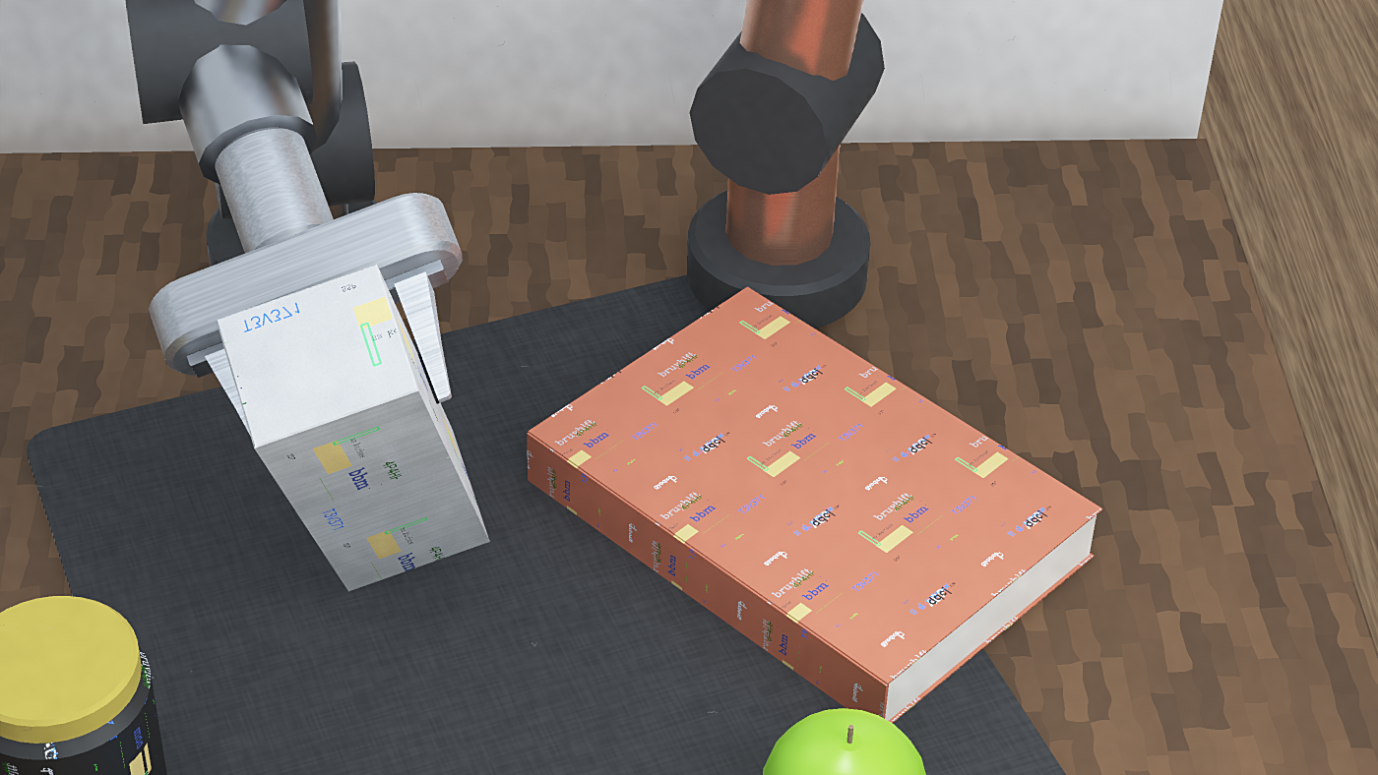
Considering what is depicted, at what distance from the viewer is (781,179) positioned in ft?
4.695

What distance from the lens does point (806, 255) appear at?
1491 millimetres

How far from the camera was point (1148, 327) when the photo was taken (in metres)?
1.516

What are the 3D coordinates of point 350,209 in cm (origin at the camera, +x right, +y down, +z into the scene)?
(-19.4, -10.2, 152.2)

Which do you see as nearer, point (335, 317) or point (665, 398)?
point (335, 317)

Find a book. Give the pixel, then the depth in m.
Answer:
(813, 503), 1.349 m

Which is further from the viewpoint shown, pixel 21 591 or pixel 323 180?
pixel 323 180

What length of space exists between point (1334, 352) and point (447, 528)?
163.9cm

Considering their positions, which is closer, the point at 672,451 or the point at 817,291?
the point at 672,451

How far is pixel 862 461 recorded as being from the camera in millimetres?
1373

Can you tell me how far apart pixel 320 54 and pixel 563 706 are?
1.176ft

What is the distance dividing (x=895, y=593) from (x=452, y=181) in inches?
17.57

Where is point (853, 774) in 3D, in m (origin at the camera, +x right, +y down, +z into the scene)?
(0.073, 0.172, 1.175)

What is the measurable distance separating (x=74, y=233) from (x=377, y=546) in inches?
15.25

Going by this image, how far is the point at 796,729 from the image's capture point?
3.946ft

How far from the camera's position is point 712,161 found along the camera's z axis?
56.83 inches

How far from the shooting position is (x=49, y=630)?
117.6 cm

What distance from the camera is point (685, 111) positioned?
168.3 centimetres
